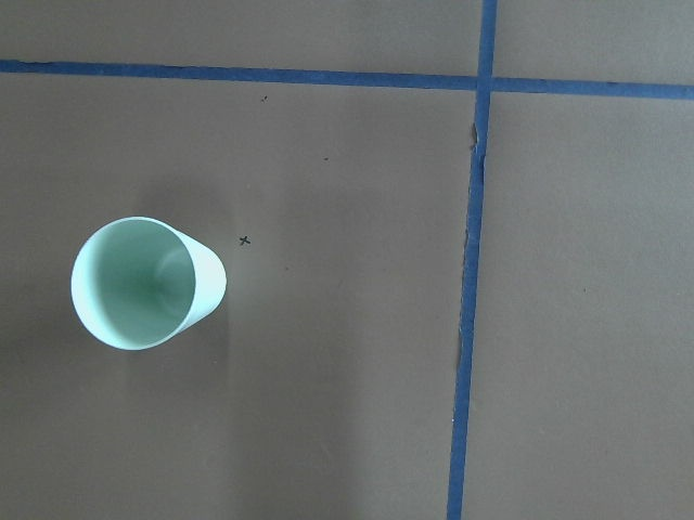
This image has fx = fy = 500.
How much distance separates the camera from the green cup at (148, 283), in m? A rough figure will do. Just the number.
0.36
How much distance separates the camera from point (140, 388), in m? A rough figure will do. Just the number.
0.37
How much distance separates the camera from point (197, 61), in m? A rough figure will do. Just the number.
0.37
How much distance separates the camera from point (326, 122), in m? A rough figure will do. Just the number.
0.37
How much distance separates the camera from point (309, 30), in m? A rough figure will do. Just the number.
0.37
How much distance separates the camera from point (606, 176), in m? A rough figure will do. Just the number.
0.35
